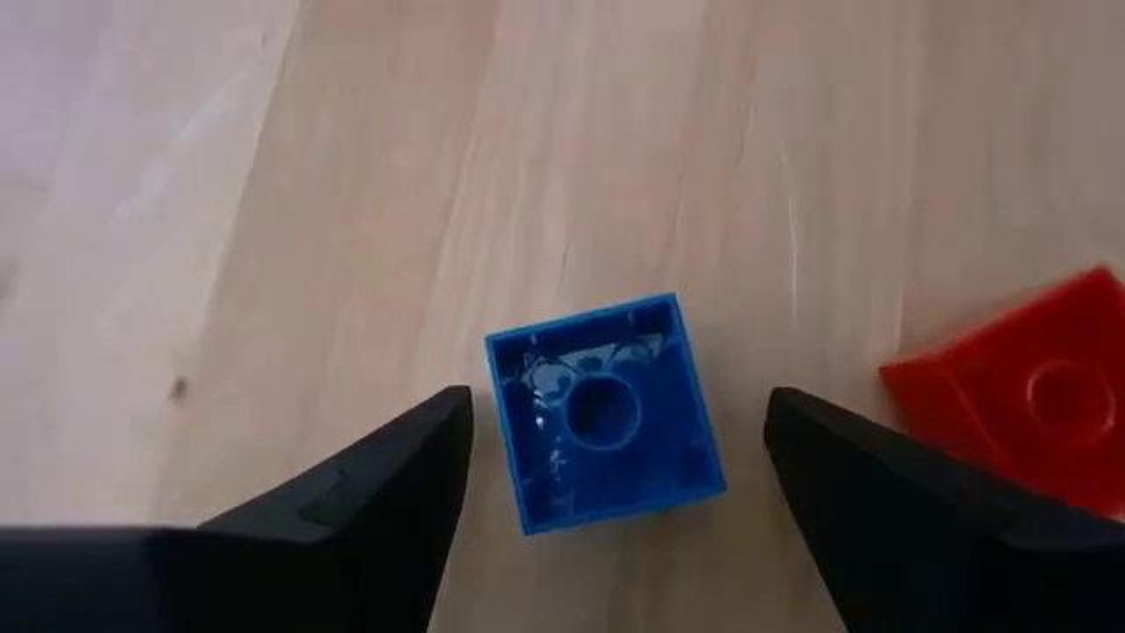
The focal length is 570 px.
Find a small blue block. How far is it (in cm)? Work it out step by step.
Location: (603, 410)
Edges: (579, 315), (626, 514)
Span in pixels = sqrt((626 - 579)^2 + (514 - 315)^2) = 204 px
Physical span: about 3.2 cm
Distance = focal length * physical span / span in pixels = 570 * 3.2 / 204 = 8.9 cm
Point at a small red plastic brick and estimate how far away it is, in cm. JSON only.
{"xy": [1009, 398], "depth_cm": 8.6}
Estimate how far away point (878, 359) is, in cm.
10.8
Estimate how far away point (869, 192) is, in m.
0.11
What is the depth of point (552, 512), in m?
0.09
